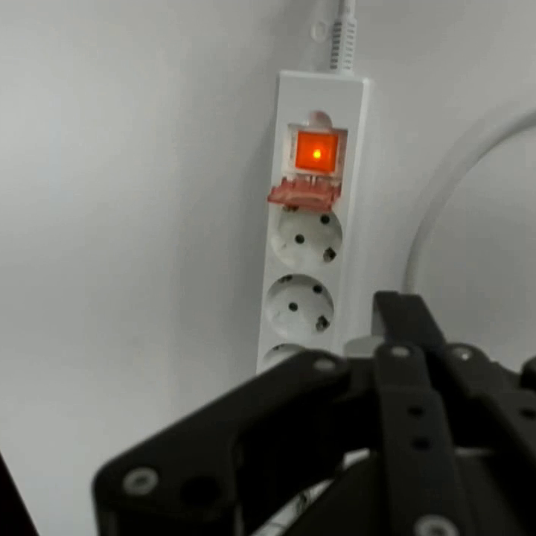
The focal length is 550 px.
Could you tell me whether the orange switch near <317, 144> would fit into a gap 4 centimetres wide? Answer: yes
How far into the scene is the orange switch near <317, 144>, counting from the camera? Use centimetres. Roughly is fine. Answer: 28
